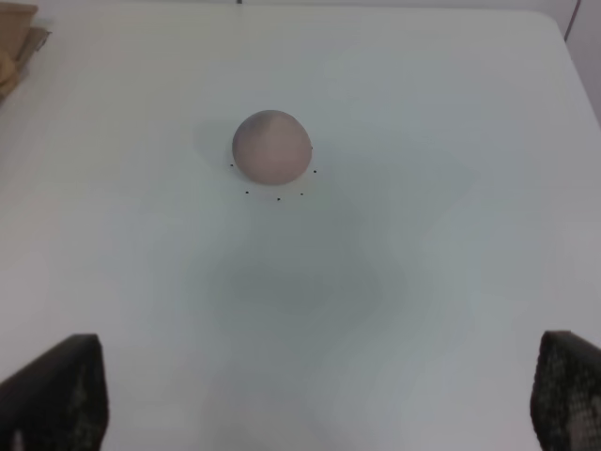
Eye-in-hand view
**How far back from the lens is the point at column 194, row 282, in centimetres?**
approx. 41.6 centimetres

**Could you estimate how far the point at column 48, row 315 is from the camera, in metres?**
approx. 0.400 metres

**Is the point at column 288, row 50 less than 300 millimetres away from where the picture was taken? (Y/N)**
N

